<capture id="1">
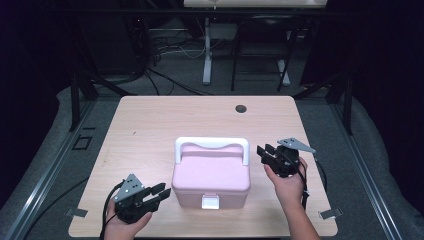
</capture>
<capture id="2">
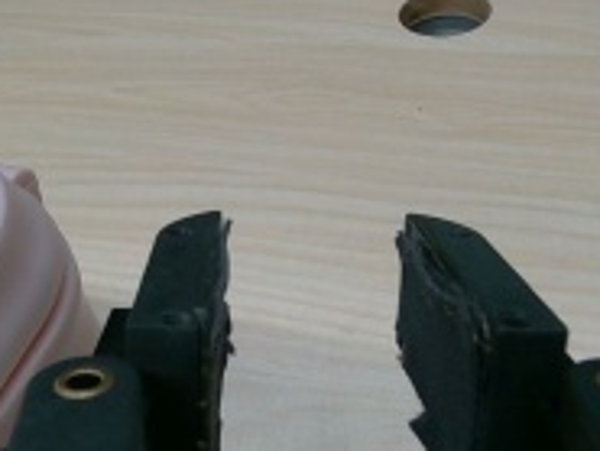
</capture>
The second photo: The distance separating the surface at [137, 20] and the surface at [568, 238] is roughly 29.9 cm.
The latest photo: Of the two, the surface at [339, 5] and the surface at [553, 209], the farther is the surface at [339, 5].
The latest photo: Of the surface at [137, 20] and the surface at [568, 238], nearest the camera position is the surface at [568, 238].
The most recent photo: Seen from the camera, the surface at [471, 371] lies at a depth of 7.6 cm.
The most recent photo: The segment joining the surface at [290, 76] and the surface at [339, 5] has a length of 7.2 cm.
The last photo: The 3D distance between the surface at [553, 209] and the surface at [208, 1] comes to 26.2 cm.
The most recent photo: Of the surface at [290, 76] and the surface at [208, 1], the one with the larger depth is the surface at [208, 1].
